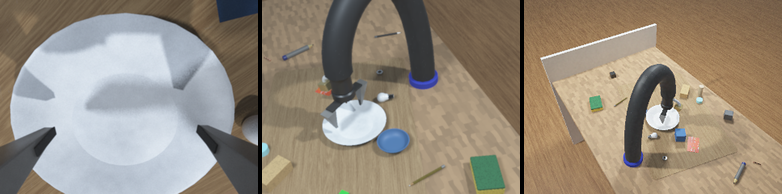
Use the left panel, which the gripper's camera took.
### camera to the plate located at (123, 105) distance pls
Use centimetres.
Roughly 12 cm from the viewpoint.

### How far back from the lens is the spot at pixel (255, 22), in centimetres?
That's 10 cm.

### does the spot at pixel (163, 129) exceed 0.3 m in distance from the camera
no

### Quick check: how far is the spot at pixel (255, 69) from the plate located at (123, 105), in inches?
roughly 5 in

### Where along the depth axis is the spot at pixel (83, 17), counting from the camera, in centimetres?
About 10 cm.

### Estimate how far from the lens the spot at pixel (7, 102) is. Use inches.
5 in, roughly.

